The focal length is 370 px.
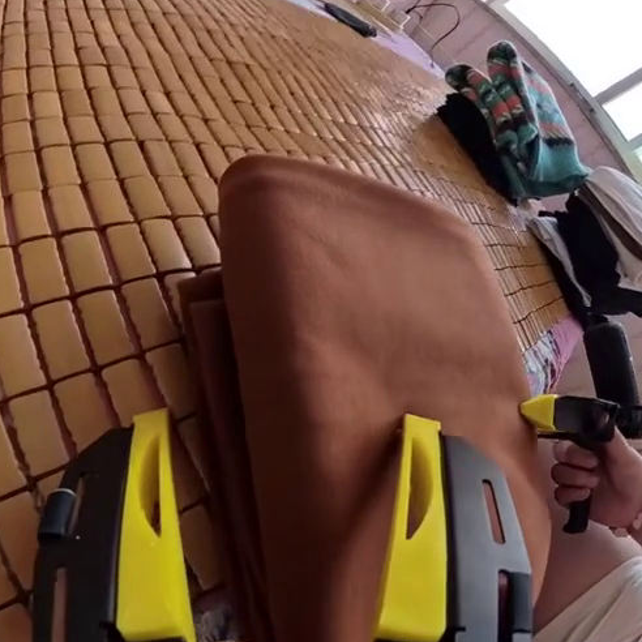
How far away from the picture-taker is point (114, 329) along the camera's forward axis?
0.189 meters

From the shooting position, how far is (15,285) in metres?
0.163

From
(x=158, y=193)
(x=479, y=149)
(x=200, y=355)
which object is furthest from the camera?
(x=479, y=149)

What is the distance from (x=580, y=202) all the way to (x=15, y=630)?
46.89 inches

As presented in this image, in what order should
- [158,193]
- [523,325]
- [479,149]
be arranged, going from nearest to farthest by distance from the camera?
[158,193] < [523,325] < [479,149]

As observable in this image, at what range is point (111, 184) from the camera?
0.233 m

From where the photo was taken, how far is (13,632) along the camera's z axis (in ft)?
0.277

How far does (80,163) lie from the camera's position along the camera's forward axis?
0.226 meters

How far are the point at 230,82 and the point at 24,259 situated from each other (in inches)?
13.46

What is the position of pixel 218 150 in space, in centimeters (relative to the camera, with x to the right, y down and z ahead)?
(-9.0, -16.1, 32.1)

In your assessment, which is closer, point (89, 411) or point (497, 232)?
point (89, 411)

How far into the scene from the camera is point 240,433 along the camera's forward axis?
18.0 cm

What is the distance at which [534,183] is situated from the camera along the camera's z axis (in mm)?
819

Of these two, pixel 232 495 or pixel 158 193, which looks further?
pixel 158 193

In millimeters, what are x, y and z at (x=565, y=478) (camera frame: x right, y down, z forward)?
(228, 129, 273)

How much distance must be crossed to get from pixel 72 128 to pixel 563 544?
630 mm

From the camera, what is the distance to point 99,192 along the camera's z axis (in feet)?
0.735

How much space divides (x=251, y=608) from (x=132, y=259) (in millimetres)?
218

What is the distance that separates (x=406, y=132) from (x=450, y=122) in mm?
299

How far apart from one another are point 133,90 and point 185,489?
0.360 m

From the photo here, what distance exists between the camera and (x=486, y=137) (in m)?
0.798

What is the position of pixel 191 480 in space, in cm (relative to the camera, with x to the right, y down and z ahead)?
(-7.0, 8.4, 17.6)

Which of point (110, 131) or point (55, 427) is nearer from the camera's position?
point (55, 427)
